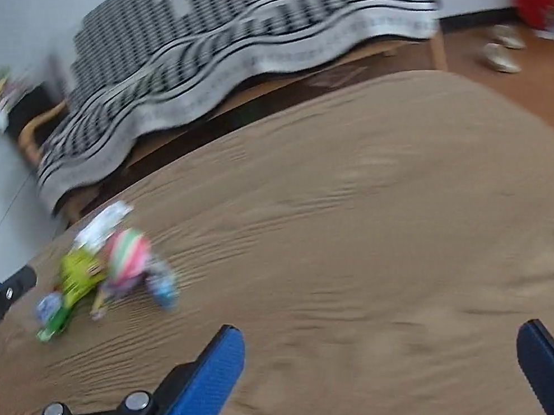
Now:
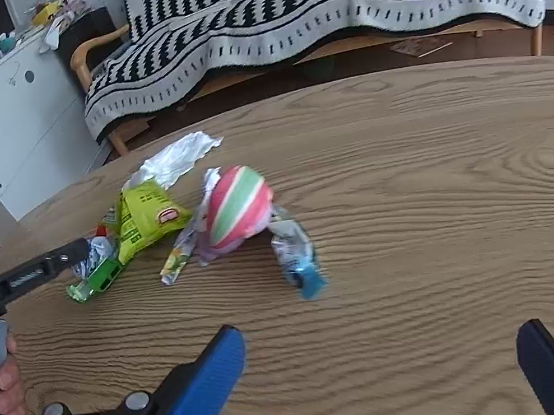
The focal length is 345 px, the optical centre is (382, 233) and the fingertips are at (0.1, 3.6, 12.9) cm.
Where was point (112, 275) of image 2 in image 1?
[66, 320]
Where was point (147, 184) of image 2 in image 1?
[80, 249]
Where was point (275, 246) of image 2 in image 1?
[149, 281]
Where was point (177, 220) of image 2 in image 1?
[104, 272]
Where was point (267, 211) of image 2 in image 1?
[142, 258]
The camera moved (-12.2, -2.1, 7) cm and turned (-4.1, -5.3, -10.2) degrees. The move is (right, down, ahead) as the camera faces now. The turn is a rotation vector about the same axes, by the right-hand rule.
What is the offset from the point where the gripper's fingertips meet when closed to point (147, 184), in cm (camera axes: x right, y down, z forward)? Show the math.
Same point in image 1: (80, 249)
Lens distortion: too large to triangulate
Estimated depth ≈ 26.2 cm
Right of the camera ≈ -21.7 cm
Down from the camera ≈ -4.6 cm
Offset = (right, down, depth) − fingertips = (-21.7, -4.6, 26.2) − (0.1, 3.6, 12.9) = (-21.8, -8.2, 13.3) cm
Between the fingers? no
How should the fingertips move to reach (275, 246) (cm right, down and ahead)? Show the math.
Same point in image 1: (149, 281)
Lens distortion: too large to triangulate
Estimated depth ≈ 21.3 cm
Right of the camera ≈ -6.9 cm
Down from the camera ≈ 0.8 cm
Offset = (right, down, depth) − fingertips = (-6.9, 0.8, 21.3) − (0.1, 3.6, 12.9) = (-7.0, -2.8, 8.4) cm
Between the fingers? no
